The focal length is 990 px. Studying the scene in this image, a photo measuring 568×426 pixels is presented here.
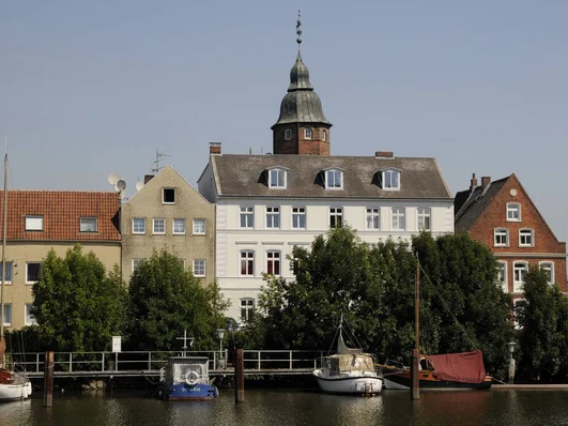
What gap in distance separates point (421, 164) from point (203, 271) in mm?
19294

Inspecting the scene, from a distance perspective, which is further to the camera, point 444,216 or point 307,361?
point 444,216

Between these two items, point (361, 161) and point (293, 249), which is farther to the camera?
point (361, 161)

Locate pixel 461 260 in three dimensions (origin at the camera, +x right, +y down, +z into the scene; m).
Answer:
(11.53, 3.09, 64.24)

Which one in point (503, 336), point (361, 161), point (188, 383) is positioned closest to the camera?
point (188, 383)

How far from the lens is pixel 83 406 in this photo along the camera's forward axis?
166ft

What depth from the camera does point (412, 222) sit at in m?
72.9

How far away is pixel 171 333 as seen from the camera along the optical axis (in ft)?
198

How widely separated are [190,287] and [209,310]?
6.58ft

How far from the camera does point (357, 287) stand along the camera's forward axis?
62.7 m

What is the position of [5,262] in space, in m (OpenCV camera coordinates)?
(-18.64, 3.33, 66.16)

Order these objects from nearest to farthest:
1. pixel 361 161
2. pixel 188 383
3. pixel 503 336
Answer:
pixel 188 383 → pixel 503 336 → pixel 361 161

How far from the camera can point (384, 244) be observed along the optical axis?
66.9m

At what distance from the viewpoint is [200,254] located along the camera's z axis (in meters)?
69.6

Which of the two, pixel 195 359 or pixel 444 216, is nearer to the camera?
pixel 195 359

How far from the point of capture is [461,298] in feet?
206

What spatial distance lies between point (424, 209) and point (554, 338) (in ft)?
47.1

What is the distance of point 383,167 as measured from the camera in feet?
247

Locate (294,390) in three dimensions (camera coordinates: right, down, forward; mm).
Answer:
(644, 10662, 59535)

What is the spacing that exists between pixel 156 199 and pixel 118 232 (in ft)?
11.7

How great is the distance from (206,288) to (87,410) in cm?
1763

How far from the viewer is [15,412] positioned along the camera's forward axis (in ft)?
155

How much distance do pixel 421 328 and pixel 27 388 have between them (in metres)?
24.3
